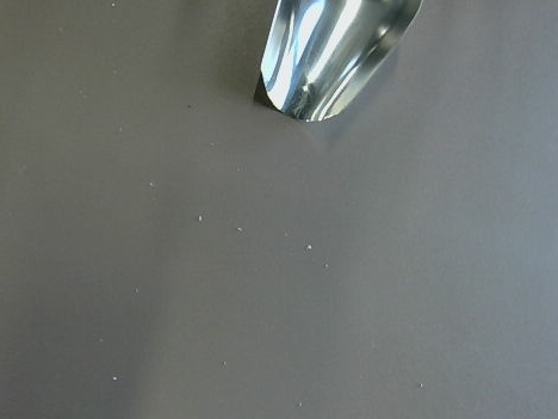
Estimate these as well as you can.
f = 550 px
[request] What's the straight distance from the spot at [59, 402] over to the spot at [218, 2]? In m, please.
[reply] 0.305
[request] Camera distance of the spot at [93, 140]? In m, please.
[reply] 0.386
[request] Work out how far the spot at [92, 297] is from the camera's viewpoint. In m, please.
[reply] 0.371
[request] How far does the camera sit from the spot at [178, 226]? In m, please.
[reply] 0.385
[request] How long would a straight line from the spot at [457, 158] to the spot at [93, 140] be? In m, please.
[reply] 0.267
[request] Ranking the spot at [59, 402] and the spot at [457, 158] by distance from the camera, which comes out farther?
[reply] spot at [457, 158]
